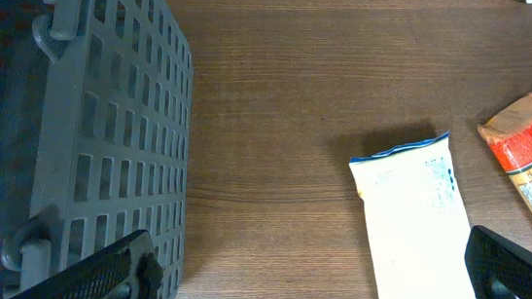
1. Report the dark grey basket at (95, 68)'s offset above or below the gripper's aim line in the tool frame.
You'd move 2.3 cm up.
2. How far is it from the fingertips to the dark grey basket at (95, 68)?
Looks like 18.5 cm.
